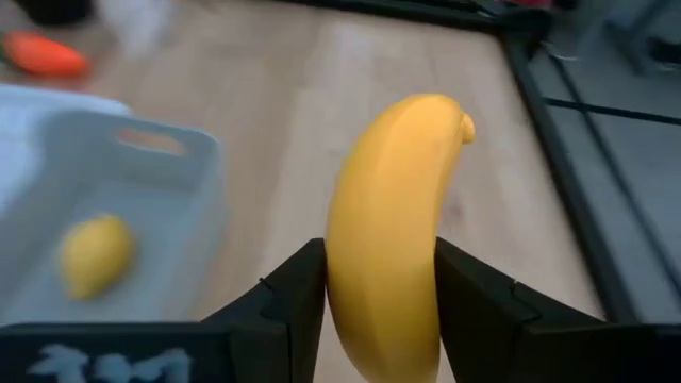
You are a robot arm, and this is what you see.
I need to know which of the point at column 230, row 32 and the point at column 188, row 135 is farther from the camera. the point at column 230, row 32
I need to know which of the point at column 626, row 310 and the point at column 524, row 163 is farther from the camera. the point at column 524, row 163
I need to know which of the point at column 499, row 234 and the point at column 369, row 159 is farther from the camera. the point at column 499, row 234
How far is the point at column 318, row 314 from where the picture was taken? 3.3 inches
